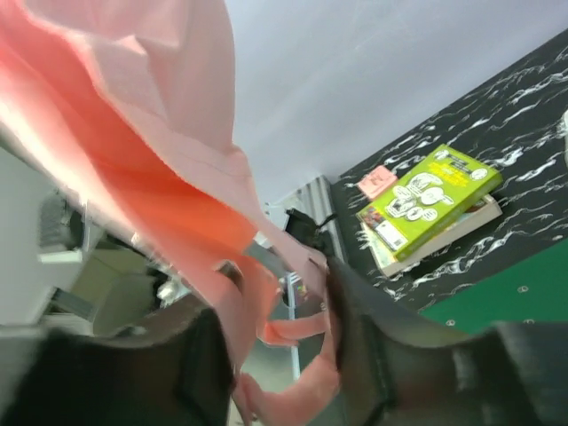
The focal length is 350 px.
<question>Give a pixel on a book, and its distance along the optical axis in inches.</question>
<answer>(427, 199), 22.1 inches</answer>
